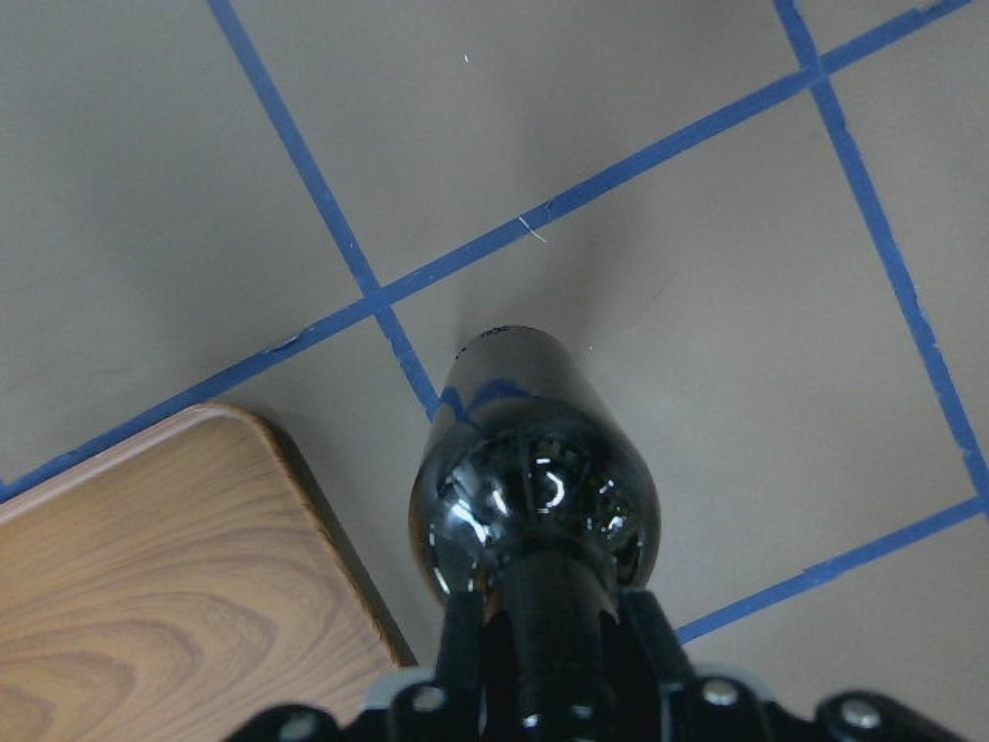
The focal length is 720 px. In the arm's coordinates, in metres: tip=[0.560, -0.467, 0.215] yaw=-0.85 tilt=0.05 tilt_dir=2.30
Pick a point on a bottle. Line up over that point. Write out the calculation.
Bottle: pixel (535, 493)
Where the gripper would land: (542, 432)
Error right in the picture ≈ -0.003 m
Error up in the picture ≈ 0.025 m, ignoring height (the point only appears below the landing spot because of the viewpoint)
Picture right, in the arm's axes = (cos(yaw), sin(yaw)) = (cos(-0.85), sin(-0.85)) = (0.660, -0.751)
Picture up, in the arm's axes = (-sin(yaw), cos(yaw)) = (0.751, 0.660)
Move = error right × picture right + error up × picture up = -0.003 × (0.660, -0.751) + 0.025 × (0.751, 0.660) = (0.017, 0.019) m
Target = tip + move = (0.560, -0.467) + (0.017, 0.019) = (0.577, -0.448) m
Distance to move = √(0.017² + 0.019²) = 0.025 m
Already lined up (within 0.02 m)? 0.025 ≥ 0.02, so no
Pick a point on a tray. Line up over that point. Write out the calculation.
Tray: pixel (153, 572)
Where the gripper would land: (542, 432)
Error right in the picture ≈ -0.221 m
Error up in the picture ≈ -0.077 m
Picture right, in the arm's axes = (cos(yaw), sin(yaw)) = (cos(-0.85), sin(-0.85)) = (0.660, -0.751)
Picture up, in the arm's axes = (-sin(yaw), cos(yaw)) = (0.751, 0.660)
Move = error right × picture right + error up × picture up = -0.221 × (0.660, -0.751) + (-0.077) × (0.751, 0.660) = (-0.204, 0.115) m
Target = tip + move = (0.560, -0.467) + (-0.204, 0.115) = (0.356, -0.352) m
Distance to move = √((-0.204)² + 0.115²) = 0.234 m
Already lined up (within 0.02 m)? 0.234 ≥ 0.02, so no
